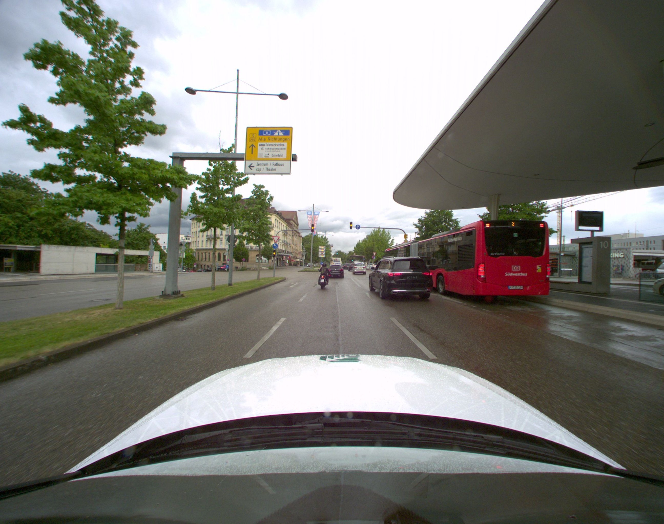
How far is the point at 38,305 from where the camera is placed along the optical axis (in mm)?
10070

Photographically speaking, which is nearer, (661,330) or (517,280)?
(661,330)

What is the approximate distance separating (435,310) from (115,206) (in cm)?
963

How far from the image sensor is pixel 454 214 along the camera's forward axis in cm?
4503

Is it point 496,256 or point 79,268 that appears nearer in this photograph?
point 496,256

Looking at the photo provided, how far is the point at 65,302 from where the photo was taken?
1096cm

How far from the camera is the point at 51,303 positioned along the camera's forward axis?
35.3ft

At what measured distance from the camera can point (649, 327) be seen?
219 inches

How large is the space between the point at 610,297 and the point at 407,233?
20.9m

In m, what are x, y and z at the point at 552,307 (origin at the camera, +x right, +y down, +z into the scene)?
(7.18, 1.54, 8.27)

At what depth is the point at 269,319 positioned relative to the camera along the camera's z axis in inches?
268

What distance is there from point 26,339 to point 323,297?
8358 millimetres

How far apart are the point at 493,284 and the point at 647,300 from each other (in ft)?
18.4

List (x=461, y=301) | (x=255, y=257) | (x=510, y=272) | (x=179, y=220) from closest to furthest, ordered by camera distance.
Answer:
(x=510, y=272), (x=461, y=301), (x=179, y=220), (x=255, y=257)

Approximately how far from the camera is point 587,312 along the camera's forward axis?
293 inches

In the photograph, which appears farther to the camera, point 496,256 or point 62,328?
point 496,256

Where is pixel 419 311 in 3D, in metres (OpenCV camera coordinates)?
(2.57, 1.56, 7.67)

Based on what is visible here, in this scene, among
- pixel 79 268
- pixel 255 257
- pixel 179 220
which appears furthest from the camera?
pixel 255 257

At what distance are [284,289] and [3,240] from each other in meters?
36.9

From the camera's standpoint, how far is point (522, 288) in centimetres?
868

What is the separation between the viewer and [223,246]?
7454 centimetres

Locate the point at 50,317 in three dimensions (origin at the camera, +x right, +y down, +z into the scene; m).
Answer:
(-8.45, 1.66, 7.33)

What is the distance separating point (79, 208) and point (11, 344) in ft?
13.4
